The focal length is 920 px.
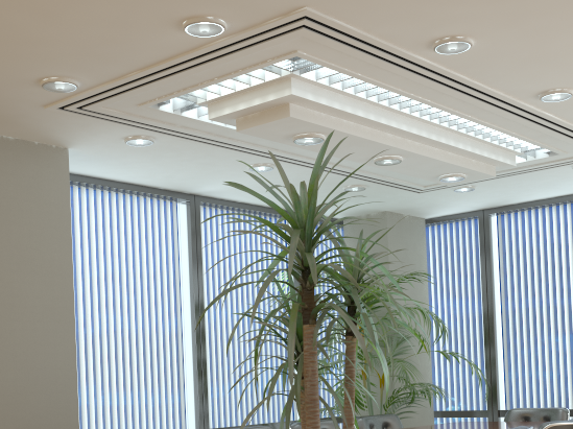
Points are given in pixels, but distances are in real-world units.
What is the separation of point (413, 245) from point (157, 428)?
388 centimetres

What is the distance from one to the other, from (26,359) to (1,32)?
8.47 feet

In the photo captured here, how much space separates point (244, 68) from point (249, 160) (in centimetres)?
223

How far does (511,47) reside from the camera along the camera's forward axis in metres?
5.39

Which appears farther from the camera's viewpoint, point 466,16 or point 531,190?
point 531,190

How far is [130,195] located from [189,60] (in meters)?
3.44

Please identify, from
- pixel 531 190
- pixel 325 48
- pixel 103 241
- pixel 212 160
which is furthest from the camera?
pixel 531 190

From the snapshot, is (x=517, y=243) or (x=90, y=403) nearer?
(x=90, y=403)

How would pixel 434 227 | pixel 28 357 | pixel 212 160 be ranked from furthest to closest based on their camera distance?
pixel 434 227 > pixel 212 160 > pixel 28 357

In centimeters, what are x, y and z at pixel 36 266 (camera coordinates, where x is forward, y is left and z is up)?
(674, 182, -38)

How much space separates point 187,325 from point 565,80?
14.2 ft

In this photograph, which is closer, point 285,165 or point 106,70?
point 106,70

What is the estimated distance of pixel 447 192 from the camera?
9.44 metres

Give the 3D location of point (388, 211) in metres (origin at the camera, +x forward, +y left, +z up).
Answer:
(10.34, -1.14, 0.03)

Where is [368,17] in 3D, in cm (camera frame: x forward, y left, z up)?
(488, -42, 98)

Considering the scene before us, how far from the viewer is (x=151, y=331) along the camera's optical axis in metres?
8.44

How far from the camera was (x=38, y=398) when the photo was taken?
21.5 feet

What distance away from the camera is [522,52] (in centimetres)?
549

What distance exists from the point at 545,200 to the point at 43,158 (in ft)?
18.0

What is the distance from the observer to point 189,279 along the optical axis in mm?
8852

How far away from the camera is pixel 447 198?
32.0ft

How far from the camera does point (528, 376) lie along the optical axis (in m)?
9.95

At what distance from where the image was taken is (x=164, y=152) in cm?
739
